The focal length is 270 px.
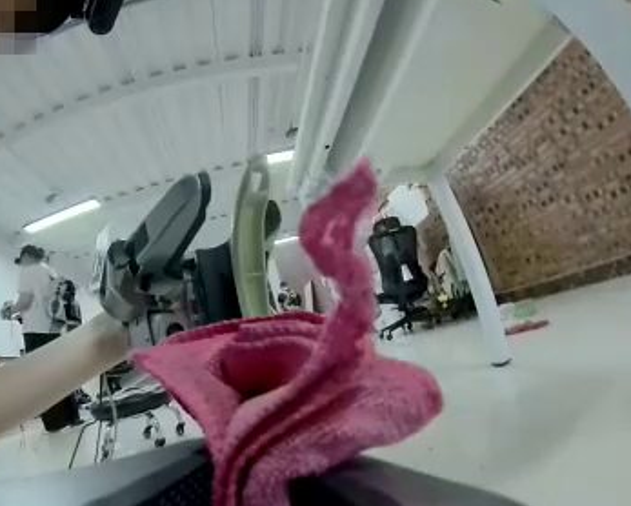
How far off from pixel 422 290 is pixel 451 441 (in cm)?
224.1

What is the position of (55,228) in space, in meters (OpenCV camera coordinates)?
(-3.998, -0.575, 3.131)

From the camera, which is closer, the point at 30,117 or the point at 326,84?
the point at 326,84

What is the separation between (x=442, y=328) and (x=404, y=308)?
46.4 centimetres

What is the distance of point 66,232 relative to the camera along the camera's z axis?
3357 mm

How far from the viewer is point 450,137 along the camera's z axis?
854mm

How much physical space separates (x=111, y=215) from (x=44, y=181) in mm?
1310

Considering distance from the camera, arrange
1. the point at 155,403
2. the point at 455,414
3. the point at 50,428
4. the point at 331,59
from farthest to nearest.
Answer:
the point at 50,428
the point at 155,403
the point at 455,414
the point at 331,59

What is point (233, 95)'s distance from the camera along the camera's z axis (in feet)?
9.117

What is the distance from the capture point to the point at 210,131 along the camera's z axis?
3122 mm

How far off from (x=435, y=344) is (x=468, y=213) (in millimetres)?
1632

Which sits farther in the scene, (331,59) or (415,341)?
(415,341)

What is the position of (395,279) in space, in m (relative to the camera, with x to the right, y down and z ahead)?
(0.757, 0.235, 2.627)

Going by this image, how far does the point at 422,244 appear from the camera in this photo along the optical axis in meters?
3.360

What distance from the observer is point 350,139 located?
61.4 centimetres

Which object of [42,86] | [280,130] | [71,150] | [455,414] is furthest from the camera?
[280,130]

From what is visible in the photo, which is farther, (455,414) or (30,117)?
(30,117)

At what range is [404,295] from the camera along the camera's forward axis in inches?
100.81

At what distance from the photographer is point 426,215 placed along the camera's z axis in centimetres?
277.2

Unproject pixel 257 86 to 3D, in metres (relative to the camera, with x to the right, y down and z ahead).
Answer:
(-0.547, -1.829, 2.796)

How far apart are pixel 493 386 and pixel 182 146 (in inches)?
144.55

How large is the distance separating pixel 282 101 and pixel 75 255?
4.686 m

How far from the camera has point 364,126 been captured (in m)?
0.554
